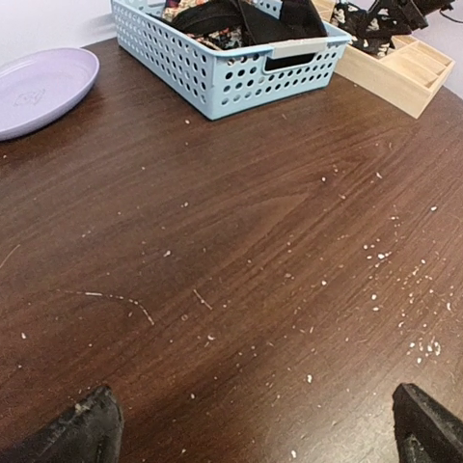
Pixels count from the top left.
left or right of the jaws: the basket located at 223,84
(A) right
(B) left
Answer: B
Forward distance along the gripper's axis, fingertips to the basket located at 223,84?
(A) 26 cm
(B) 42 cm
Answer: A
Camera frame question: should the TCP go up or down to point at the basket located at 223,84?
(A) up
(B) down
Answer: A
